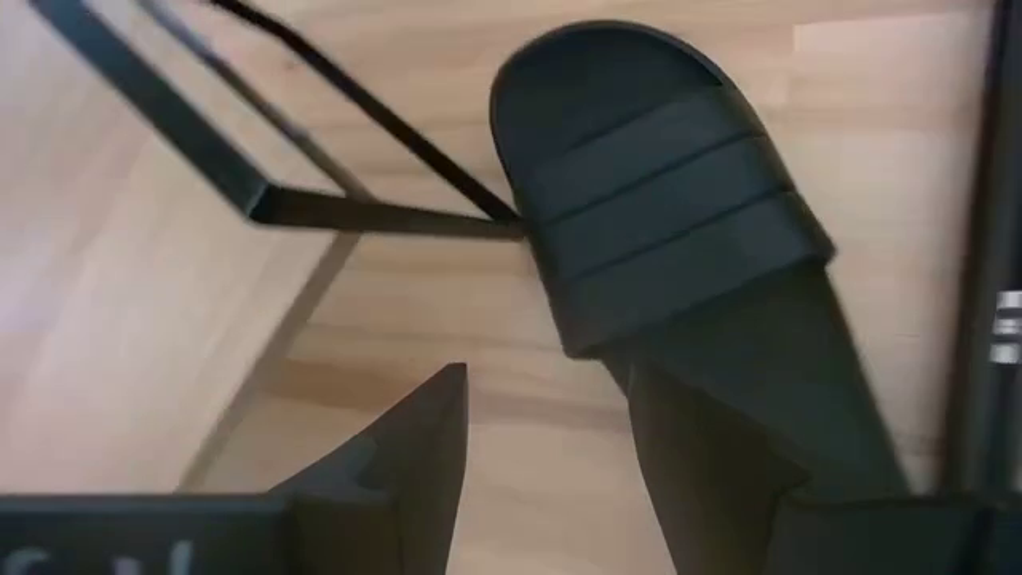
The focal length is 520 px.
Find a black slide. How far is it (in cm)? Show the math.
Location: (682, 248)
Edges: (564, 348), (814, 219)
Size in the image = √((814 − 564)² + (348 − 219)²) = 281 px
Physical size ≈ 10.5 cm
Depth = focal length × physical size ÷ size in the image = 520 × 10.5 ÷ 281 = 19.4 cm
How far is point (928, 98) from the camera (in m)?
0.221
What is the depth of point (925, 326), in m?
0.227
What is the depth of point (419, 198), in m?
0.298
